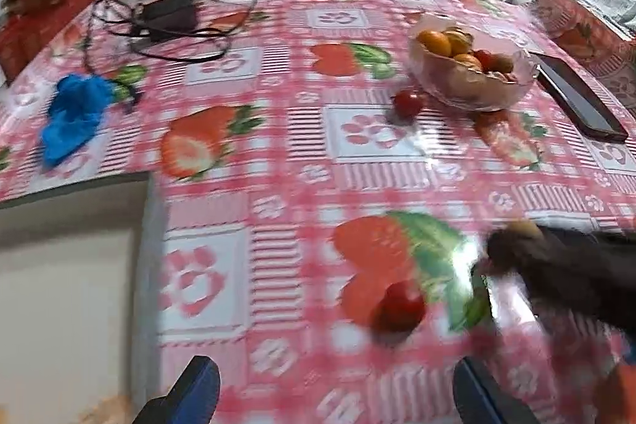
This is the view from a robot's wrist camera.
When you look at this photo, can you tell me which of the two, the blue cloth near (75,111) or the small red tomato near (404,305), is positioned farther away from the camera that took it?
the blue cloth
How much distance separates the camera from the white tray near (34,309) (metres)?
~0.177 metres
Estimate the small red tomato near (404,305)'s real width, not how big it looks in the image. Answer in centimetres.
~2.3 centimetres
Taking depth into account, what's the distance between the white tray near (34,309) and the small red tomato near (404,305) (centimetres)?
~21.8 centimetres
